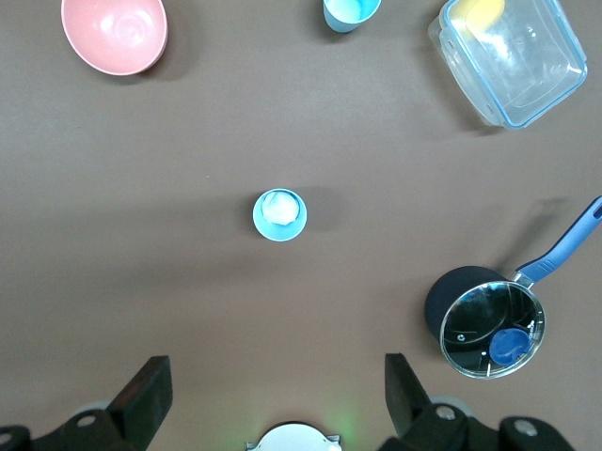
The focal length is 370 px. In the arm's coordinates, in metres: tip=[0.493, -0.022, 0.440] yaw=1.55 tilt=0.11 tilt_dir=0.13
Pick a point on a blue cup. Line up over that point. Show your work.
Blue cup: at (278, 210)
Spot straight below the gripper: (289, 203)
Offset right in the image: about -0.018 m
Offset up in the image: about -0.012 m
Image right, in the arm's axes = (cos(yaw), sin(yaw)) = (cos(1.55), sin(1.55)) = (0.021, 1.000)
Image up, in the arm's axes = (-sin(yaw), cos(yaw)) = (-1.000, 0.021)
Move = offset right * image right + offset up * image up = -0.018 * (0.021, 1.000) + (-0.012) * (-1.000, 0.021) = (0.012, -0.018) m
New position = tip + move = (0.493, -0.022) + (0.012, -0.018) = (0.505, -0.040) m
Distance to move = sqrt(0.012^2 + (-0.018)^2) = 0.022 m
Lined up already (within 0.02 m)? 0.022 >= 0.02, so no
